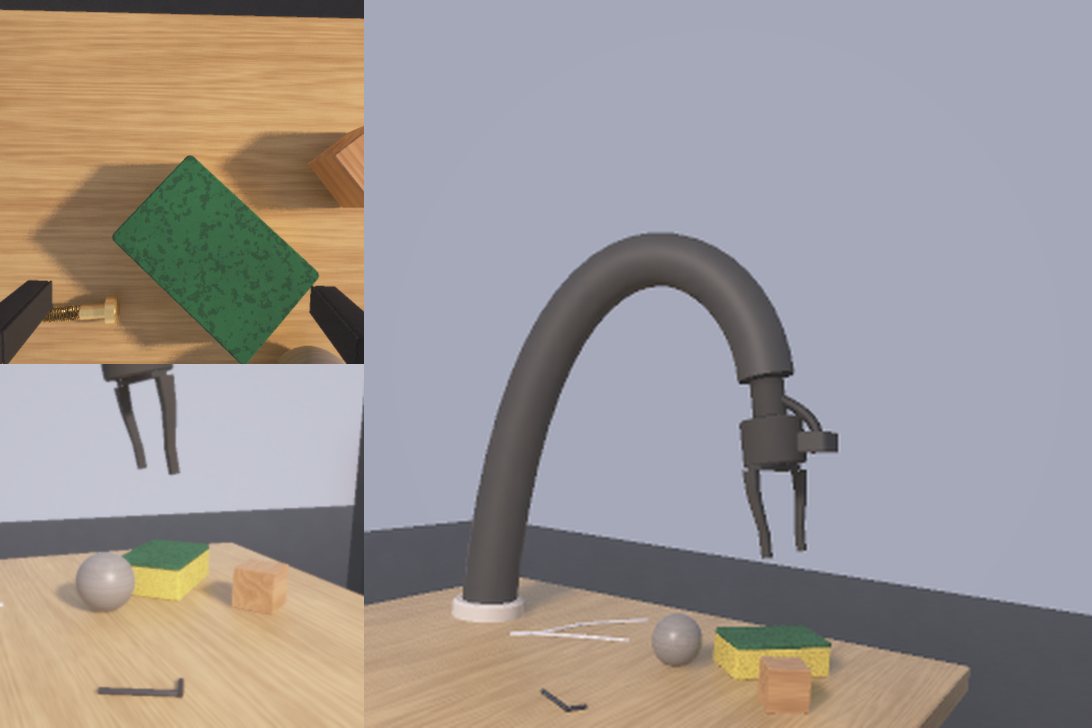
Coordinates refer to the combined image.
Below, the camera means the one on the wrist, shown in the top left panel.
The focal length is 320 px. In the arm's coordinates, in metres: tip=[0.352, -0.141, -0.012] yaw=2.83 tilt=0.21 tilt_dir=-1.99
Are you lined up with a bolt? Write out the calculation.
Bolt: pixel (88, 312)
Where the gripper would land: (179, 258)
Offset right in the image ≈ -0.061 m
Offset up in the image ≈ -0.040 m
Image right, in the arm's axes = (cos(yaw), sin(yaw)) = (cos(2.83), sin(2.83)) = (-0.952, 0.307)
Image up, in the arm's axes = (-sin(yaw), cos(yaw)) = (-0.307, -0.952)
Move = offset right × image right + offset up × image up = -0.061 × (-0.952, 0.307) + (-0.040) × (-0.307, -0.952) = (0.070, 0.019) m
Goal = tip + move = (0.352, -0.141) + (0.070, 0.019) = (0.422, -0.122) m
Length of the move = √(0.070² + 0.019²) = 0.073 m
Lined up (within 0.02 m)? 0.073 ≥ 0.02, so no
